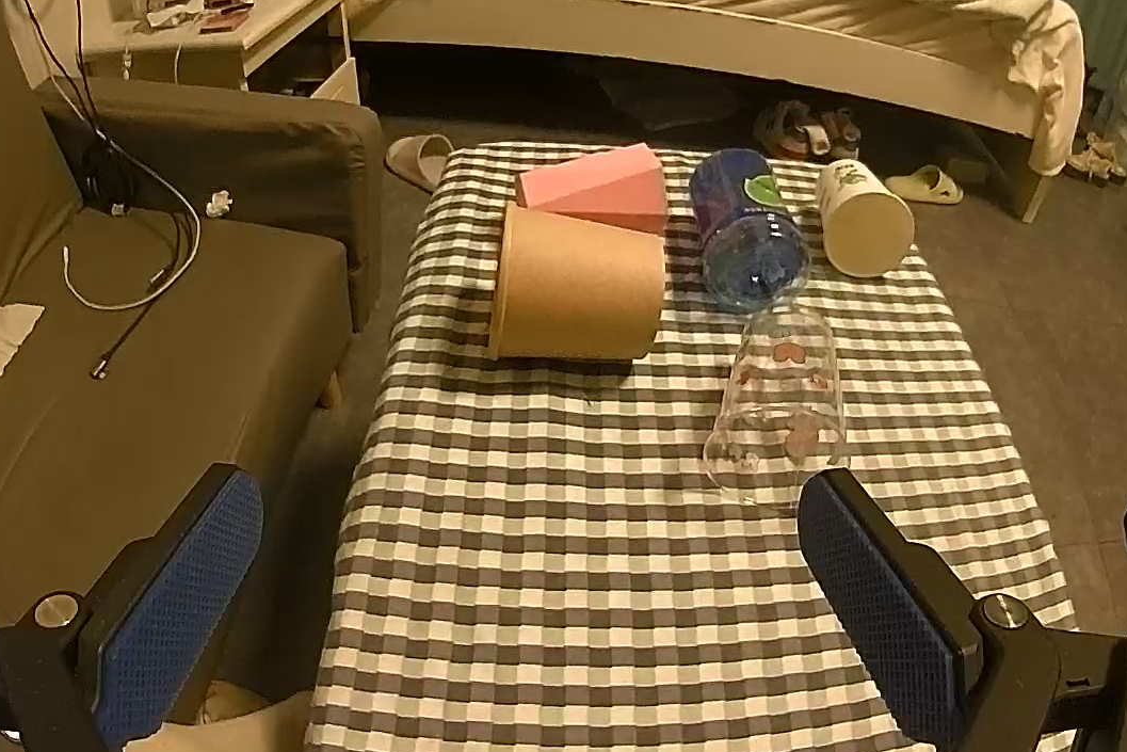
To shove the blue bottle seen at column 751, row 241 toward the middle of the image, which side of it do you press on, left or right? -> Right.
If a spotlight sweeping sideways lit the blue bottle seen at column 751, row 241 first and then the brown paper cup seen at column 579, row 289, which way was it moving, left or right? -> Left.
